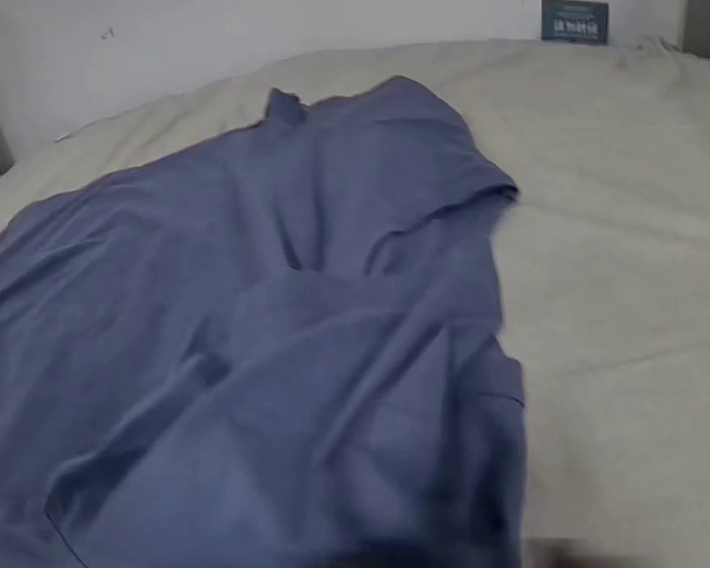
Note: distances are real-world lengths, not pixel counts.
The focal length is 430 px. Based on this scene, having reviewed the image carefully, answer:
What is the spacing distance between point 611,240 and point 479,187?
92 millimetres

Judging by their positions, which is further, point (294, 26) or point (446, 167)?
point (294, 26)

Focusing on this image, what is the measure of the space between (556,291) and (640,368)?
0.202ft

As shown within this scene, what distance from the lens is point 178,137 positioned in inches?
22.56

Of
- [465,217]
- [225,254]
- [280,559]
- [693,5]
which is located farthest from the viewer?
[693,5]

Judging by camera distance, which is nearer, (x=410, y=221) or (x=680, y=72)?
(x=410, y=221)

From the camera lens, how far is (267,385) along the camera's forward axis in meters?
0.174

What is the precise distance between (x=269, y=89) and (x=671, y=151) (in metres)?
0.625

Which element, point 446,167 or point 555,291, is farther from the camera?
point 446,167

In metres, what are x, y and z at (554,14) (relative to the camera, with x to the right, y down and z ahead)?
(0.447, -0.711, 0.900)

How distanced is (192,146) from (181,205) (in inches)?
6.06

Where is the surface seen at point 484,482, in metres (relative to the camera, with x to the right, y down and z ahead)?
(0.041, 0.065, 0.127)

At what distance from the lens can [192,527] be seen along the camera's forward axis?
0.453 feet

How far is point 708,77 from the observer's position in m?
0.469

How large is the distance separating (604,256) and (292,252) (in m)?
0.185

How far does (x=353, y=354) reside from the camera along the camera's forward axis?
17.9cm

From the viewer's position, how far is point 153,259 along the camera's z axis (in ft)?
1.053

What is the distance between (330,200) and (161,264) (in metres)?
0.133

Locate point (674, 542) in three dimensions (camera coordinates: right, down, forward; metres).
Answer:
(0.103, 0.086, 0.098)

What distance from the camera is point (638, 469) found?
0.123 metres

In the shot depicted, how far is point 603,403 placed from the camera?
0.487 feet

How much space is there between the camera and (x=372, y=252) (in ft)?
0.826

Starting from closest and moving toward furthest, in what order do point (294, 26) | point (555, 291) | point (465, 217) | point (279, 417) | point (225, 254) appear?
point (279, 417) < point (555, 291) < point (465, 217) < point (225, 254) < point (294, 26)
